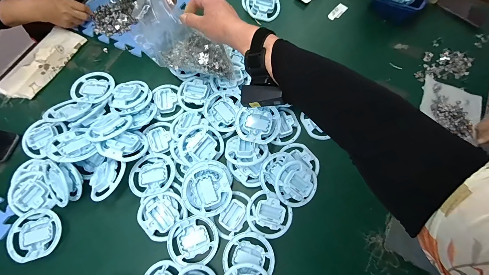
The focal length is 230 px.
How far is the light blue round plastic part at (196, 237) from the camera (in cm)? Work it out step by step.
Edge pixels: (166, 241), (219, 241)
True span: about 11.1 cm
Span in the image = 219 - 166 = 53 px
Depth = focal length * true span / span in the image = 230 * 11.1 / 53 = 48.2 cm
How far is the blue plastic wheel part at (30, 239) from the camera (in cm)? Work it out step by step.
Edge pixels: (6, 236), (61, 235)
True span: about 11.8 cm
Span in the image = sqrt((61 - 6)^2 + (236 - 235)^2) = 55 px
Depth = focal length * true span / span in the image = 230 * 11.8 / 55 = 49.3 cm
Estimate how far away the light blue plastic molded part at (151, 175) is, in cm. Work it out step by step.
Edge pixels: (129, 175), (174, 175)
True span: about 10.5 cm
Span in the image = 174 - 129 = 45 px
Depth = focal length * true span / span in the image = 230 * 10.5 / 45 = 53.7 cm
